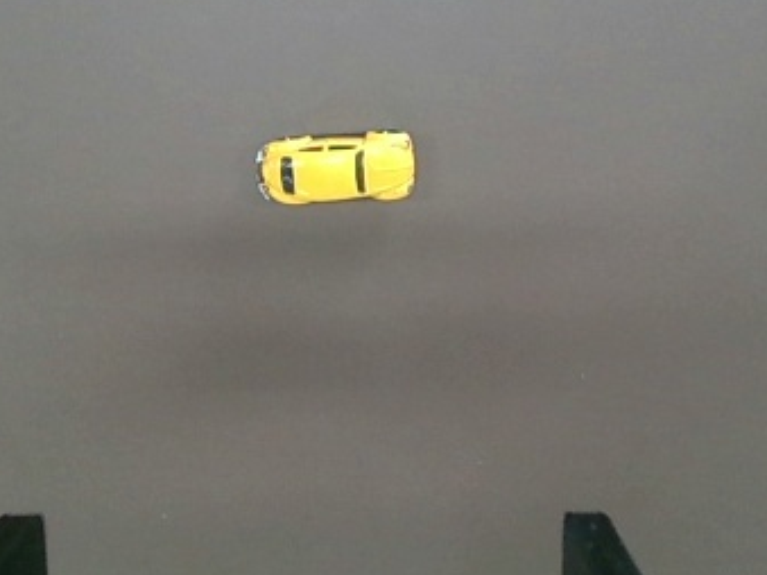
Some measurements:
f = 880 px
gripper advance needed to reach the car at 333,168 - 437 millimeters.
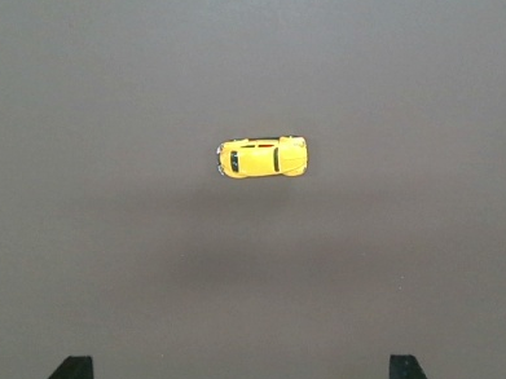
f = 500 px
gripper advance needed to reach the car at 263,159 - 436 millimeters.
